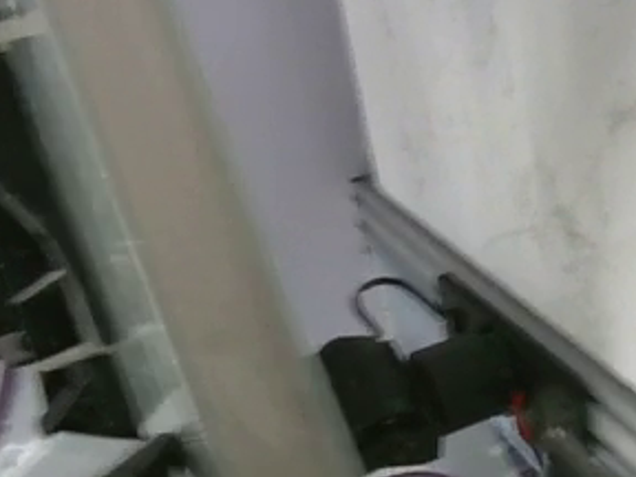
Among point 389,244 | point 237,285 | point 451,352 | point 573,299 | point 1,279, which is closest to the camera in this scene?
point 237,285

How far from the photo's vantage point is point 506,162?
51.4 centimetres

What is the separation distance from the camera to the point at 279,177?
2.747ft

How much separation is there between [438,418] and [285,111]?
0.368m

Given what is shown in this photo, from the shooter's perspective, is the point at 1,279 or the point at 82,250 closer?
the point at 82,250

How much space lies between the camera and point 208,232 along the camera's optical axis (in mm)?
114

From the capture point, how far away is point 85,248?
248mm

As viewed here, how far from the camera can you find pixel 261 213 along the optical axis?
0.844 meters

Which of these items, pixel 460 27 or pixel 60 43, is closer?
pixel 60 43

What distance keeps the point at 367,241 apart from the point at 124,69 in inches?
30.03

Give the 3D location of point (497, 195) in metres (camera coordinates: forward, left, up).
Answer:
(0.539, -0.113, 0.026)

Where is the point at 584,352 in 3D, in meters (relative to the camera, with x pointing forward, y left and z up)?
(0.492, -0.155, -0.066)

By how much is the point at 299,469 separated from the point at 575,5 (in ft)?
1.099

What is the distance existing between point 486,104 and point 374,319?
1.453ft

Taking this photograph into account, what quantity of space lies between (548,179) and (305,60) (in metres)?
0.388

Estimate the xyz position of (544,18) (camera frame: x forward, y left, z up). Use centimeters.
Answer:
(42.5, -11.0, 10.6)

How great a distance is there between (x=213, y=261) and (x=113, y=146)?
1.9cm

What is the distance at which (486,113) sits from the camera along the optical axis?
1.700 feet

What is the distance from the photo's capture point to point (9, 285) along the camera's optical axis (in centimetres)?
27.8

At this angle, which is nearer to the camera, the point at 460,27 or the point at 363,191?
the point at 460,27

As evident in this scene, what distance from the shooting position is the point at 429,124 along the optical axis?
617 millimetres

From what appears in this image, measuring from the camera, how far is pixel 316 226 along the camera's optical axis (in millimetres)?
865

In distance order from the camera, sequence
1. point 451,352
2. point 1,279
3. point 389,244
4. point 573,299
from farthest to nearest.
point 389,244
point 451,352
point 573,299
point 1,279
